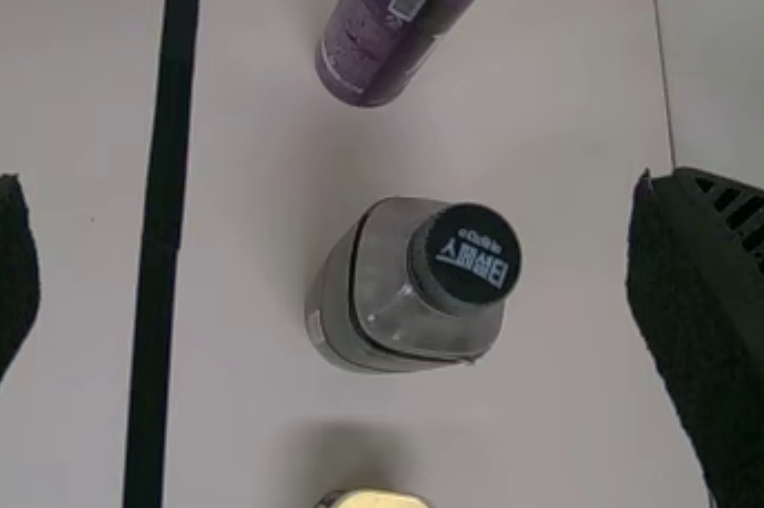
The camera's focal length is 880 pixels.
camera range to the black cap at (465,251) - 13 inches
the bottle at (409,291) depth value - 13 inches
